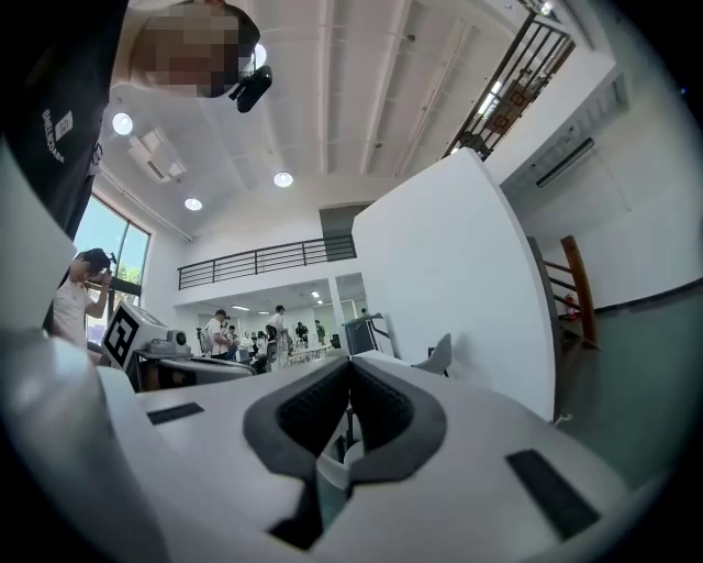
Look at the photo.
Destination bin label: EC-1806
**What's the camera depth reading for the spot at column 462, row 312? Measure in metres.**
1.24 meters

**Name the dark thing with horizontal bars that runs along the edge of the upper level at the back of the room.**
A balcony railing

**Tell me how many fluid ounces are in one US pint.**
There are 16 US fluid ounces in one US pint.

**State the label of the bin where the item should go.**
EC-1806

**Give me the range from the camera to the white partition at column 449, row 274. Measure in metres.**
1.34 meters

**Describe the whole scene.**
A fisheye view shows a dark two-fingered gripper in front of a bright, high-ceilinged indoor space with round ceiling lights. One person leans in close at the top left, another stands by a tall window, and a group of people gathers around tables in the background. A mezzanine level runs along the back.

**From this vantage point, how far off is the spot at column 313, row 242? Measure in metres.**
4.94 meters

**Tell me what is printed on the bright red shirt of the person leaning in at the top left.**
The shirt on the person at the top left is black, not red, and it has small white lettering on it.

